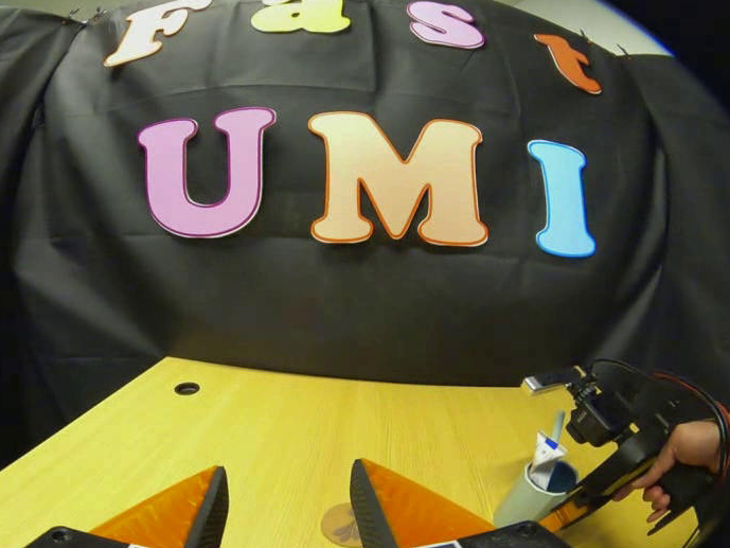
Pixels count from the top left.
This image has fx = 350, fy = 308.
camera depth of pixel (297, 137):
24.0 inches
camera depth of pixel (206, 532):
2.7 inches
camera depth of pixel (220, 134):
23.1 inches
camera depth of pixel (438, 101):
24.7 inches
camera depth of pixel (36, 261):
21.7 inches
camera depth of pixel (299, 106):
23.7 inches
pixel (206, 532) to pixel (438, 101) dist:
31.1 inches
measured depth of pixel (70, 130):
20.9 inches
